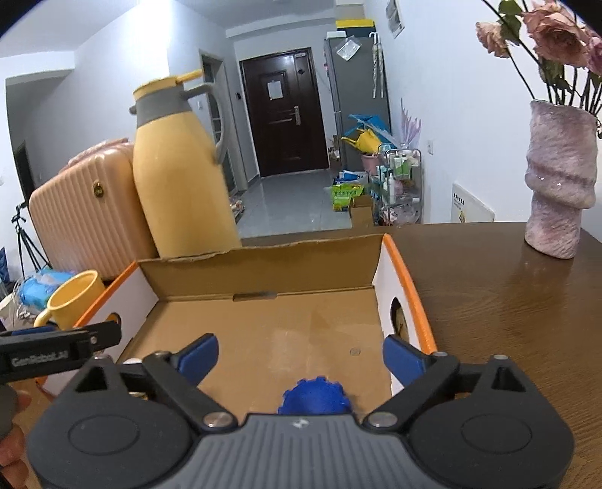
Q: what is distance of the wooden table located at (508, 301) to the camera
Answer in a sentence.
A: The estimated depth of the wooden table located at (508, 301) from the camera is 26.2 cm.
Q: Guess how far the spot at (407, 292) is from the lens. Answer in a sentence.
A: Measured from the camera, the spot at (407, 292) is 20.6 cm away.
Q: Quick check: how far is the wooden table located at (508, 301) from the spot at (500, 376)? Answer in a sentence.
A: The real-world distance between the wooden table located at (508, 301) and the spot at (500, 376) is approximately 25.8 cm.
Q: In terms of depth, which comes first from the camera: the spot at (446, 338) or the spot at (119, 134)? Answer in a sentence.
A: From the camera's viewpoint, the closer of the spot at (446, 338) and the spot at (119, 134) is the spot at (446, 338).
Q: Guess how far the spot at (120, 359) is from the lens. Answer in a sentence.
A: The spot at (120, 359) is at a depth of 27.1 cm.
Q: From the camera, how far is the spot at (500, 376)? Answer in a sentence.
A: The scene depth at the spot at (500, 376) is 7.2 cm.
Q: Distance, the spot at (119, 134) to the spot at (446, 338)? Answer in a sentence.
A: The 3D distance between the spot at (119, 134) and the spot at (446, 338) comes to 321.5 cm.
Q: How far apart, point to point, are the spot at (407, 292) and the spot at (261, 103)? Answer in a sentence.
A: The distance from the spot at (407, 292) to the spot at (261, 103) is 459.2 cm.
